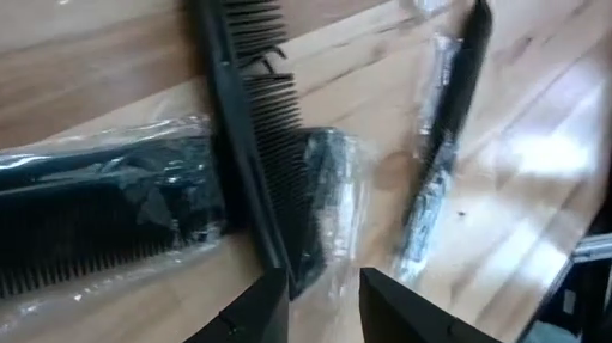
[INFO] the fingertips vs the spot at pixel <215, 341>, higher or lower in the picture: higher
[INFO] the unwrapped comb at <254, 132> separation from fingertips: 2 inches
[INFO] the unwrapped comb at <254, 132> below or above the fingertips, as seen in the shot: above
